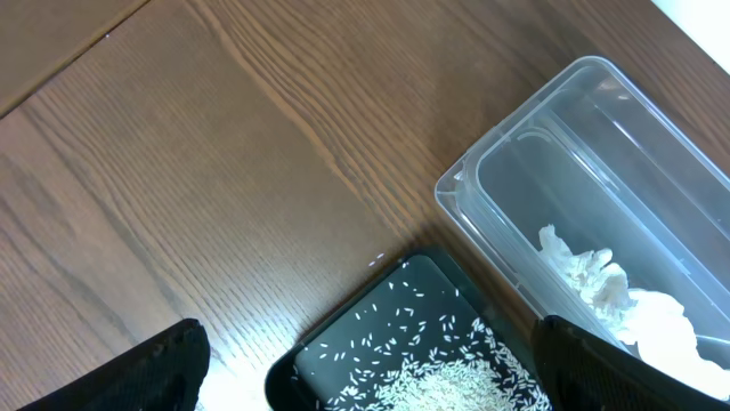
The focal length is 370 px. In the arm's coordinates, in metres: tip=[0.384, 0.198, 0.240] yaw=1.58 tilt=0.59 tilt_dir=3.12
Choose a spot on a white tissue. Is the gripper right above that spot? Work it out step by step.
White tissue: at (640, 313)
Going straight down, the gripper lands at: (360, 277)
Gap right in the picture ≈ 0.227 m
Gap up in the picture ≈ -0.024 m
Picture right, in the arm's axes = (cos(yaw), sin(yaw)) = (cos(1.58), sin(1.58)) = (-0.009, 1.000)
Picture up, in the arm's axes = (-sin(yaw), cos(yaw)) = (-1.000, -0.009)
Move = gap right × picture right + gap up × picture up = 0.227 × (-0.009, 1.000) + (-0.024) × (-1.000, -0.009) = (0.022, 0.227) m
Goal = tip + move = (0.384, 0.198) + (0.022, 0.227) = (0.406, 0.425) m
Distance to move = √(0.022² + 0.227²) = 0.228 m
Lined up (within 0.02 m)? 0.228 ≥ 0.02, so no
